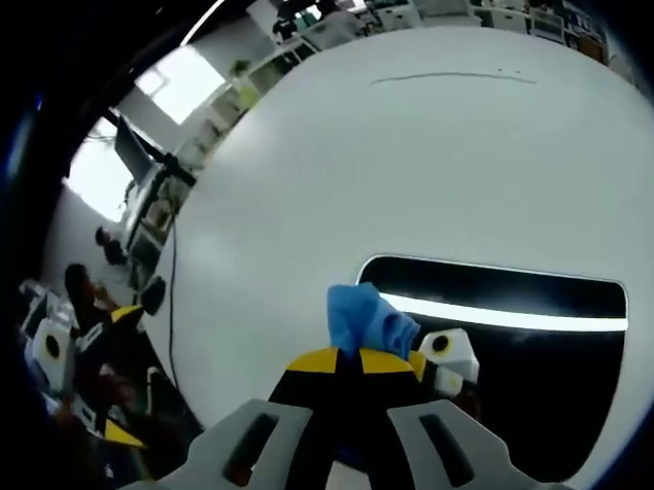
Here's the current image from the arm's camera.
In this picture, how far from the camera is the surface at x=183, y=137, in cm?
about 337.2 cm
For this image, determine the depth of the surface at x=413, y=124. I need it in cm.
about 20.8 cm
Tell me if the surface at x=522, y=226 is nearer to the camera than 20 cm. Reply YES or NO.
YES
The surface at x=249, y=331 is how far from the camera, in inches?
about 7.5 in
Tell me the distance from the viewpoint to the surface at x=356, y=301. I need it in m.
about 0.122 m
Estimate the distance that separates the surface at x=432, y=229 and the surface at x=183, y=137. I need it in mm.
about 4964 mm
